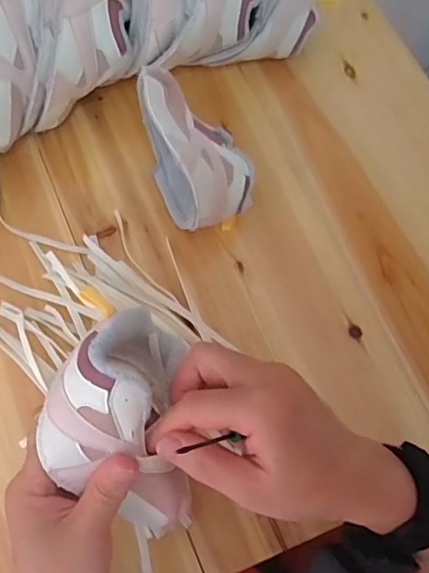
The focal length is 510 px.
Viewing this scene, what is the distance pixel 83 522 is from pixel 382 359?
270 mm

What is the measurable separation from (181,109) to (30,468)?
0.283 metres

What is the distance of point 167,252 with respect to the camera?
0.443m

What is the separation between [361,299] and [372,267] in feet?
0.107

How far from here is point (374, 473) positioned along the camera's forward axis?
280 mm

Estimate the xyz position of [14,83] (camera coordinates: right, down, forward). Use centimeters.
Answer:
(-15.7, -15.8, 40.4)

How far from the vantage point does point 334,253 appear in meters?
0.458

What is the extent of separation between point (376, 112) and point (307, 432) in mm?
372

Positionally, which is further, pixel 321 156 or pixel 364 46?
pixel 364 46

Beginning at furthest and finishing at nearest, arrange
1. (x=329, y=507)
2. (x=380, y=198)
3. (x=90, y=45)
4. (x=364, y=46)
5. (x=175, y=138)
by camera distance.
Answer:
(x=364, y=46), (x=380, y=198), (x=90, y=45), (x=175, y=138), (x=329, y=507)

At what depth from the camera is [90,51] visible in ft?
1.383

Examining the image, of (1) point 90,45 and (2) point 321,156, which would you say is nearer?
(1) point 90,45

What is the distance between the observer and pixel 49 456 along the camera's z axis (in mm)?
272

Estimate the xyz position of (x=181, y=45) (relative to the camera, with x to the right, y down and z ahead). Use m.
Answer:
(-0.029, -0.205, 0.450)

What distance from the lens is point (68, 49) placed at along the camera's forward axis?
413 mm

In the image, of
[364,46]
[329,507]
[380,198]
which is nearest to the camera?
[329,507]

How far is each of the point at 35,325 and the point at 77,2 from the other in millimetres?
257

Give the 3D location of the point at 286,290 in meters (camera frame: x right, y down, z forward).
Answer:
(0.061, 0.004, 0.441)

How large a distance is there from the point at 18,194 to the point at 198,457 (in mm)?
305

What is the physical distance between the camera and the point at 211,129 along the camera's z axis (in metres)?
0.445

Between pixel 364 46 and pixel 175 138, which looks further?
pixel 364 46

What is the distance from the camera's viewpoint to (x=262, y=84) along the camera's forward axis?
0.525m

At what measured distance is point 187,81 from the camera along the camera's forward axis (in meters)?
0.520
